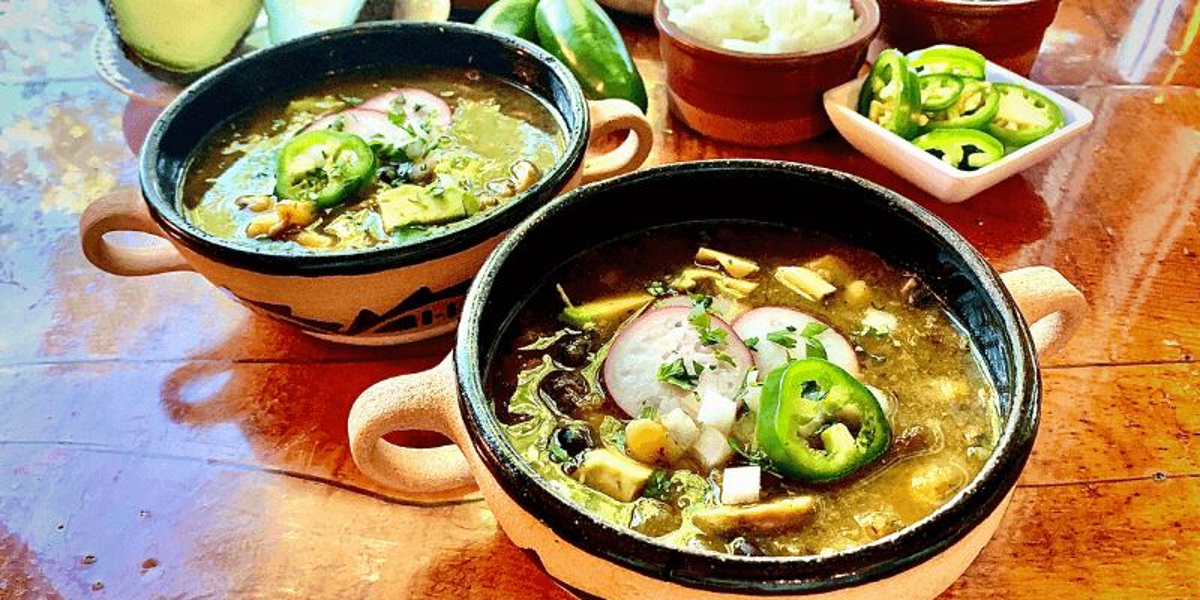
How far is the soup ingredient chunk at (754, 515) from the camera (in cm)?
46.0
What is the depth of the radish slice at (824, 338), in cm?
51.0
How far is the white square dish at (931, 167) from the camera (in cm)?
64.6
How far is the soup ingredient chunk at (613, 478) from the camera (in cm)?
47.1
